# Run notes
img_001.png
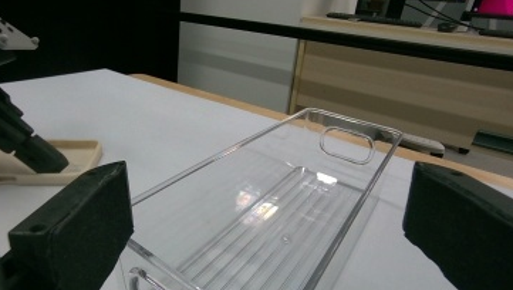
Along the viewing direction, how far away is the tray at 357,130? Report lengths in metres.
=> 0.31
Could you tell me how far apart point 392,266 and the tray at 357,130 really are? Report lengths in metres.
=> 0.13
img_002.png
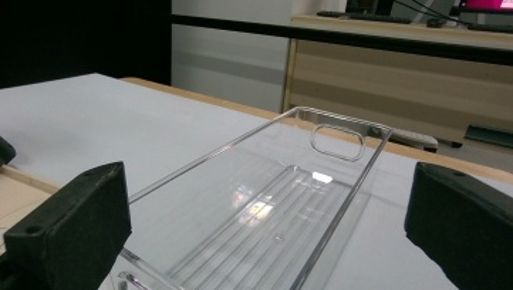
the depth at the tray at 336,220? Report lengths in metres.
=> 0.16
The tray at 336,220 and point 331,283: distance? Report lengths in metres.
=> 0.08
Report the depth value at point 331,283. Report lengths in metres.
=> 0.21
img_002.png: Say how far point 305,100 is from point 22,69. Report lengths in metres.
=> 1.27
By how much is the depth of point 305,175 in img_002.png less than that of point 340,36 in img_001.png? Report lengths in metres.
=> 0.76
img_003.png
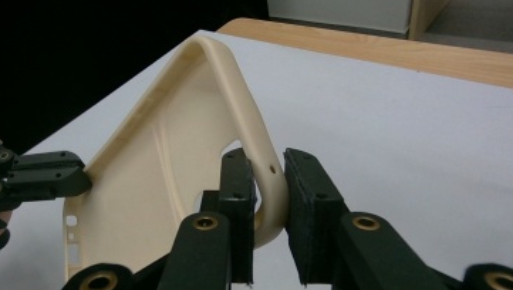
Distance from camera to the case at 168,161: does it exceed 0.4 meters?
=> No
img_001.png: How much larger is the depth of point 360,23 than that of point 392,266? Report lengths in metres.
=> 1.12
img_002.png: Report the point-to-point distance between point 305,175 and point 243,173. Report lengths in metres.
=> 0.10
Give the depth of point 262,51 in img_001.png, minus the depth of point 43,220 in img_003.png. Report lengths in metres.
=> 1.27
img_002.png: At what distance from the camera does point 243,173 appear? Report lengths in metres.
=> 0.27
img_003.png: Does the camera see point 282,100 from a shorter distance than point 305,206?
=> No
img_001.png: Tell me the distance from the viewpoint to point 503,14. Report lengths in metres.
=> 1.40
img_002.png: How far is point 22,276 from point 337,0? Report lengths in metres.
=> 2.16
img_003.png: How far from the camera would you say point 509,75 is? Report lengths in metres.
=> 0.38
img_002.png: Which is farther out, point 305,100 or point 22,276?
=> point 305,100
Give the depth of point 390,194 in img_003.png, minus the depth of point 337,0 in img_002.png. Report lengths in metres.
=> -1.66
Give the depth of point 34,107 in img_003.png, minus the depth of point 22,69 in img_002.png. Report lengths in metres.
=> -0.23
